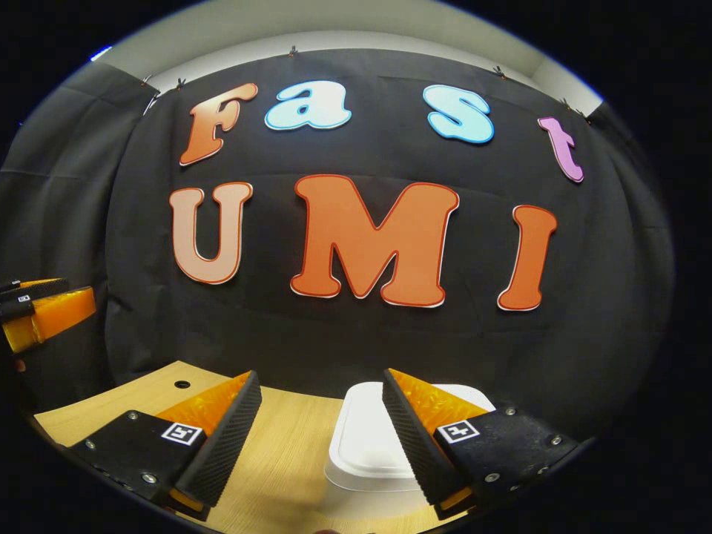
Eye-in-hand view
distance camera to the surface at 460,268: 48 cm
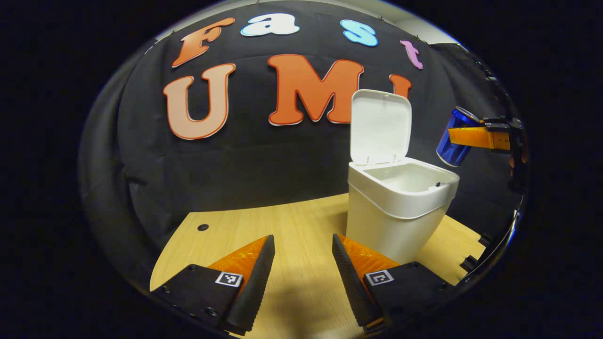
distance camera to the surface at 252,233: 46 cm
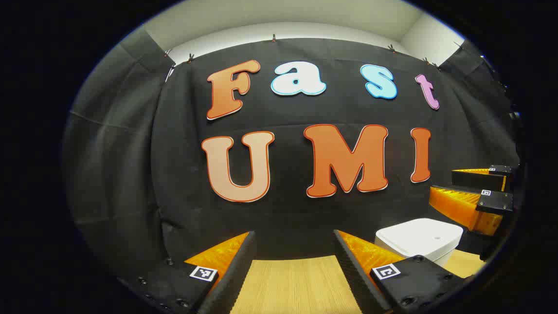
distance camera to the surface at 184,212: 55 cm
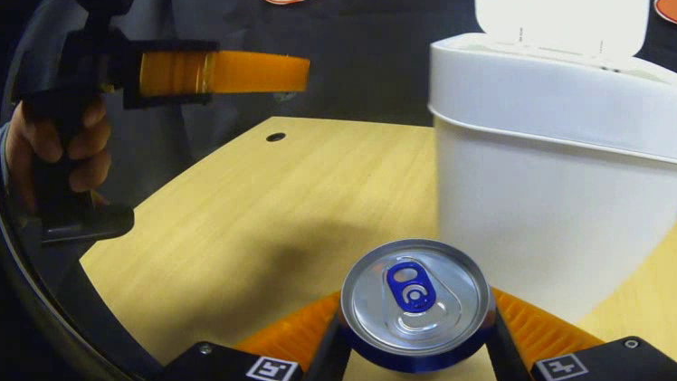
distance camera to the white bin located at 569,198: 13 cm
